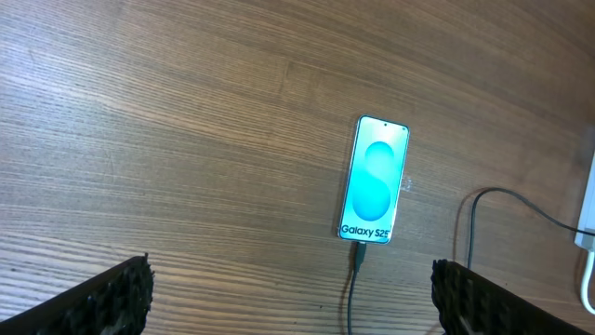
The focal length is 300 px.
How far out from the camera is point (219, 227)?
1.026 feet

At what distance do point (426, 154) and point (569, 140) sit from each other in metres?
0.279

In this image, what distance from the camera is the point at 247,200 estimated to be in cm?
32.1

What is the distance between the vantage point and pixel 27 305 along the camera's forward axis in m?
0.265

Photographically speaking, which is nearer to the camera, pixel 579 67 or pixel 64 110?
pixel 64 110

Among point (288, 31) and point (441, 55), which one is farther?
point (441, 55)

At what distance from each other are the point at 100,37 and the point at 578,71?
2.153 feet

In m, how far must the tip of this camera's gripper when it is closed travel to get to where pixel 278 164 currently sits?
0.238

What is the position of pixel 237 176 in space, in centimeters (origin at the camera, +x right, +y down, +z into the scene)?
(-6.3, 0.8, 31.6)

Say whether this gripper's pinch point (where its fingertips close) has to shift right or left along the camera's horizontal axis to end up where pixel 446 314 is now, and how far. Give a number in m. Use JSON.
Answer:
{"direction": "right", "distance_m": 0.047}

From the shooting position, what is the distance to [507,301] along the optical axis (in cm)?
6.8

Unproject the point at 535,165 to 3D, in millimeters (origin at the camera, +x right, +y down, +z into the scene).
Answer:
(360, -5, 451)

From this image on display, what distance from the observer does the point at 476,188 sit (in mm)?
417

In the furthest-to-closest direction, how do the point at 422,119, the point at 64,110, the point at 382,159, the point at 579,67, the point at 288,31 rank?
the point at 579,67 > the point at 422,119 > the point at 382,159 > the point at 288,31 > the point at 64,110

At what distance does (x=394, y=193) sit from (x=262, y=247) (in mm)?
170

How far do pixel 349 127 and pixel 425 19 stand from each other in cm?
17.7

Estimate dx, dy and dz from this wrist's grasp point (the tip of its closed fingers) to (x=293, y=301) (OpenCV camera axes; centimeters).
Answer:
(-0.4, 11.8, 24.6)

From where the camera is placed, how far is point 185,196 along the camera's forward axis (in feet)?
0.988

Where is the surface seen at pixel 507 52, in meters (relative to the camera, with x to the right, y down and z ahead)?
(0.298, -0.165, 0.424)

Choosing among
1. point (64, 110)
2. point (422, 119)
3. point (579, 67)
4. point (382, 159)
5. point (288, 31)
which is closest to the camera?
point (64, 110)

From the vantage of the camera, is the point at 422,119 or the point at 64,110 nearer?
the point at 64,110

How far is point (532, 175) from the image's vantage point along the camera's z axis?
0.450 meters

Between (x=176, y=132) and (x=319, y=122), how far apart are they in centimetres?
15.2

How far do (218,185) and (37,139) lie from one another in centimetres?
16.0

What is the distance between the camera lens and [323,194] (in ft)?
1.139

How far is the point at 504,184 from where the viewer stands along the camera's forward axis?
0.433 meters

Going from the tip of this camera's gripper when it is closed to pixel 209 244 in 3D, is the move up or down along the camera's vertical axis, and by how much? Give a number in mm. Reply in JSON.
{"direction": "down", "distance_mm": 44}
